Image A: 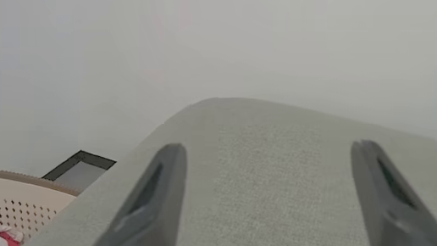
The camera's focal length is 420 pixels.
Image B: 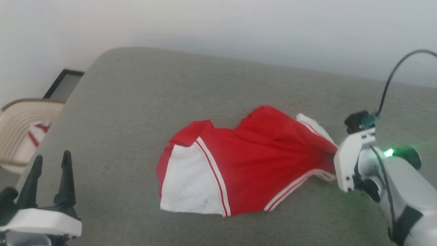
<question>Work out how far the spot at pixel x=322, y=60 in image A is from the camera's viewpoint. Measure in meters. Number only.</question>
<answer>0.653</answer>
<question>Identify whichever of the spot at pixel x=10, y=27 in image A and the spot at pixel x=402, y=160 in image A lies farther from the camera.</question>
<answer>spot at pixel x=10, y=27 in image A</answer>
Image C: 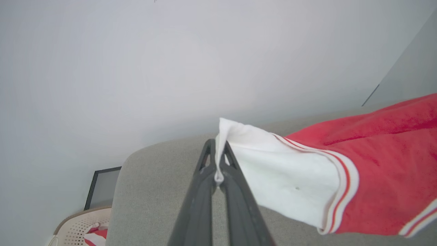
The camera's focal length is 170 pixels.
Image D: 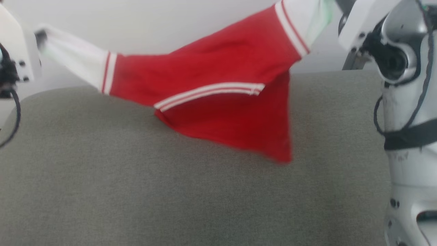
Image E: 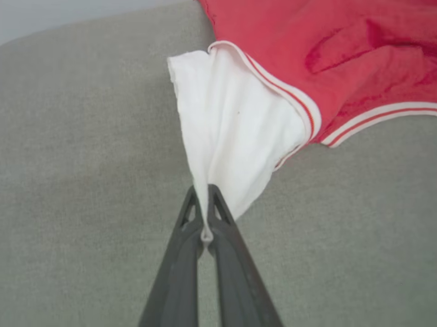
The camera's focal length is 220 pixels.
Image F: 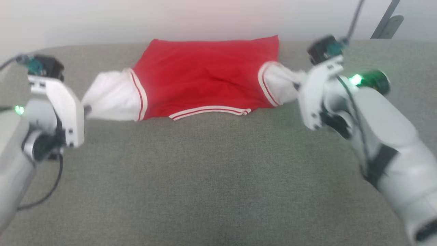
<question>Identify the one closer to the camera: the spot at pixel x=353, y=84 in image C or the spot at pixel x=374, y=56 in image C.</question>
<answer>spot at pixel x=374, y=56 in image C</answer>
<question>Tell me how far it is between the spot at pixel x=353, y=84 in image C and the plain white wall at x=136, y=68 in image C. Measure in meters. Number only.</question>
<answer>0.735</answer>
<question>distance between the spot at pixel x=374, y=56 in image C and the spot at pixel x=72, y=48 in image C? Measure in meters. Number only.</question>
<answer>0.869</answer>
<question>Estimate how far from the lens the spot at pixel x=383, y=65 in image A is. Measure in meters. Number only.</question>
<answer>0.619</answer>
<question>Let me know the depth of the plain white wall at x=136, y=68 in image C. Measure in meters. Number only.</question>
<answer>0.456</answer>
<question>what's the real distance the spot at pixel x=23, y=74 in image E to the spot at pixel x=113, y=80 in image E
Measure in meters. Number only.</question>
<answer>0.124</answer>
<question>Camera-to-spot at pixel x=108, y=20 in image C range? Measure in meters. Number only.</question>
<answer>0.357</answer>
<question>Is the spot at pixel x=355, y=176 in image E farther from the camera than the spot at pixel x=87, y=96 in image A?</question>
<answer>No.</answer>
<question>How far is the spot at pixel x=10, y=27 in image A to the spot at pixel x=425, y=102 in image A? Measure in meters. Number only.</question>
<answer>0.698</answer>
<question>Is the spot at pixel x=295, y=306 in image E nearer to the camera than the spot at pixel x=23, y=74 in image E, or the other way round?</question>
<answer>spot at pixel x=295, y=306 in image E</answer>
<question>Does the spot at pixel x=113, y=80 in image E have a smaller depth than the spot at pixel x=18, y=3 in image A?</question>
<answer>Yes.</answer>
